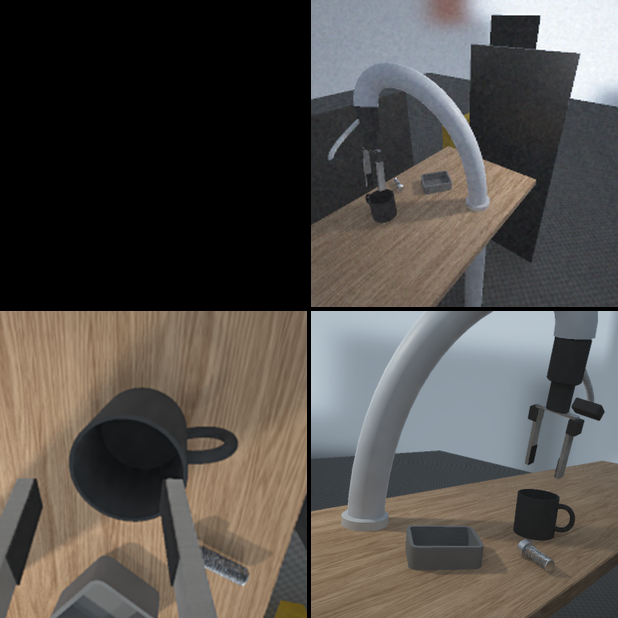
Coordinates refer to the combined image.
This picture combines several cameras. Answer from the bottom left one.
the tray seen at (104, 610) depth (from camera): 37.5 centimetres.
fingertip-to-bolt seen at (224, 565) lateral offset: Right 11.5 centimetres.
